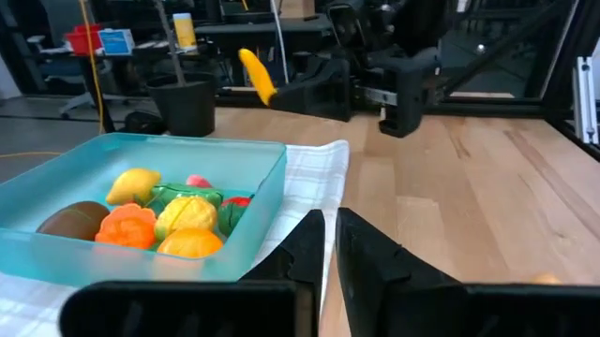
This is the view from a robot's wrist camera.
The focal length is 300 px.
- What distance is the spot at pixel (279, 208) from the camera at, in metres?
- ~0.347 m
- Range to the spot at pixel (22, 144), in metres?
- ~2.704 m
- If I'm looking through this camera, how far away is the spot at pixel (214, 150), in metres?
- ~0.371 m
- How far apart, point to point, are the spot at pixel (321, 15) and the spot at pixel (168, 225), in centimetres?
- ~112.0 cm
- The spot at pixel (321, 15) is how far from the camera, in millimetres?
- ~1160 mm
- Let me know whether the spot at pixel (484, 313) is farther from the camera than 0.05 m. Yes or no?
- no
